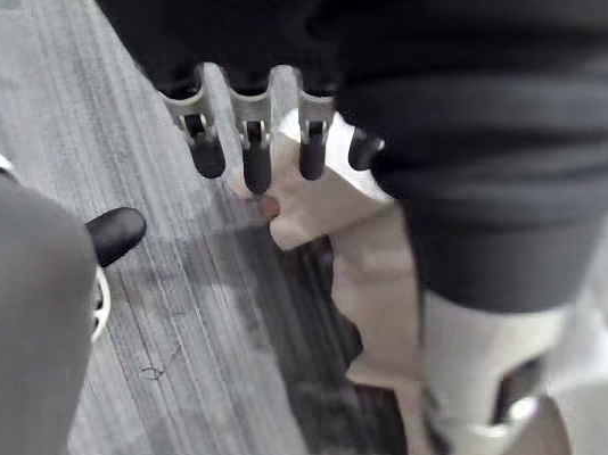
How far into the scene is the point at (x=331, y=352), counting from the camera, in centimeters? ~68.4 cm
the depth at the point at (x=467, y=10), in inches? ~1.7 in
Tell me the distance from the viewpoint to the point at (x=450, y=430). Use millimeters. ~102 mm
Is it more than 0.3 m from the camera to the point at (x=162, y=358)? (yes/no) yes
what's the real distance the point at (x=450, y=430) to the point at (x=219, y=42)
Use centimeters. ~11.9 cm
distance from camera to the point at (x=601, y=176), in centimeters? ~5.6 cm
